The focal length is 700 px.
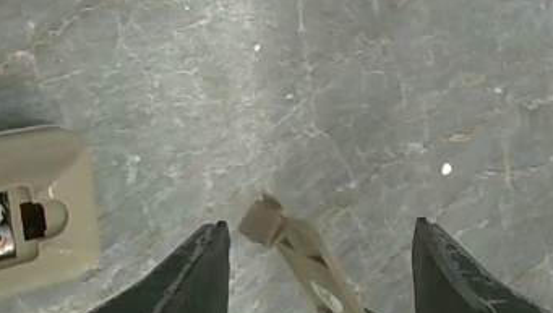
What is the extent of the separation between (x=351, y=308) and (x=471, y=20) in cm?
21.6

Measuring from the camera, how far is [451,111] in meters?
0.35

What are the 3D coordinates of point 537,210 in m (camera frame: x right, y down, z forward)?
(0.161, 0.033, 0.420)

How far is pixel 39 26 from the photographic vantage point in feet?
0.74

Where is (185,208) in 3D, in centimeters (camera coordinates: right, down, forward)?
(-3.4, 2.0, 27.0)

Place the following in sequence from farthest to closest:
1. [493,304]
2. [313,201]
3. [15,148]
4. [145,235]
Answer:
[313,201] → [145,235] → [15,148] → [493,304]

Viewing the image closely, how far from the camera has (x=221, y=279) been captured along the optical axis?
0.441 ft

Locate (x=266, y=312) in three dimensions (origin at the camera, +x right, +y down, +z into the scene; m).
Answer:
(-0.004, 0.067, 0.304)

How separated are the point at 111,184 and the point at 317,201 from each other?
0.317 ft

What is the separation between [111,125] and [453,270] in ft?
0.53

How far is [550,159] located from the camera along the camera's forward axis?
16.46 inches

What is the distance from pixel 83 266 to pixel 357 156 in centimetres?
13.9

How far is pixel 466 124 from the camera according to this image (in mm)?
361

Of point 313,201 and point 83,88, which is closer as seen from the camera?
point 83,88

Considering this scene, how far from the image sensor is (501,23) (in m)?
0.36

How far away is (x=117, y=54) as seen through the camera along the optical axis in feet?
0.79

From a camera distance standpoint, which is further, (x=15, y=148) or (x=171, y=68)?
(x=171, y=68)

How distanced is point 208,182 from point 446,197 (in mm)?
148

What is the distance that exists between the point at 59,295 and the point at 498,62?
250 millimetres

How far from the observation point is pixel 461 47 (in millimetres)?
349

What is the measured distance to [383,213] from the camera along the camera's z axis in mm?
337

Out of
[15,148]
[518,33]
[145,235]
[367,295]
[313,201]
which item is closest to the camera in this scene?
[15,148]
